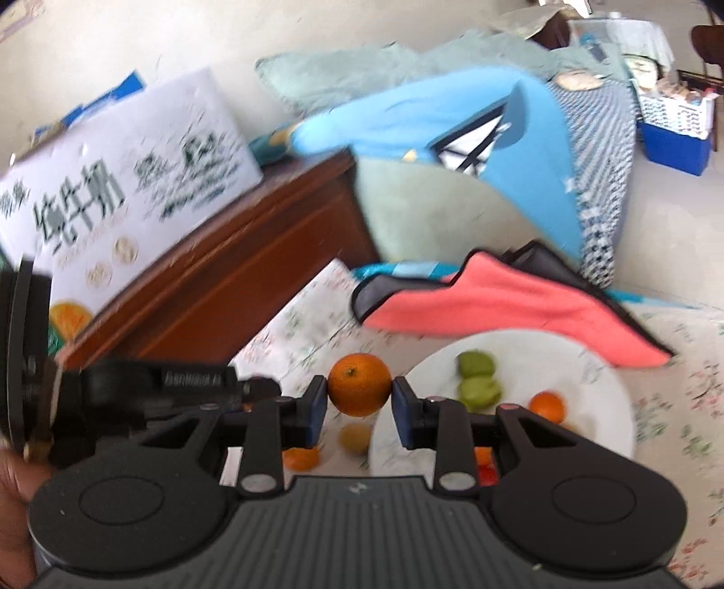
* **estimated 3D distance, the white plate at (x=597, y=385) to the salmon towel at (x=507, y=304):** 12.3 cm
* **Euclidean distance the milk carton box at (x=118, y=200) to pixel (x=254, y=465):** 37.2 cm
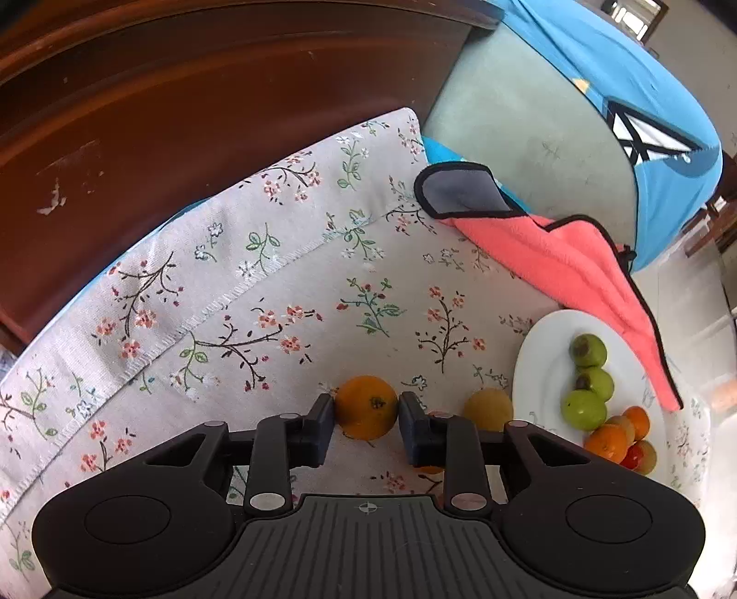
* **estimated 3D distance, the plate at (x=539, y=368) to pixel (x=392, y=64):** 25.7 cm
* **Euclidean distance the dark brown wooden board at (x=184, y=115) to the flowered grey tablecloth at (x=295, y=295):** 12.0 cm
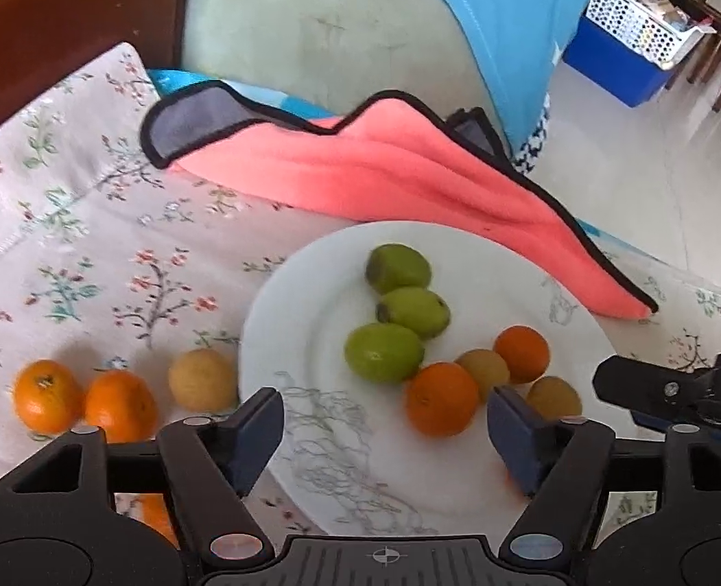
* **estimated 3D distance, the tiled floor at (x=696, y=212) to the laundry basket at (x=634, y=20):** 67.3 cm
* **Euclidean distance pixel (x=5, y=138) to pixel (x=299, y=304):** 20.6 cm
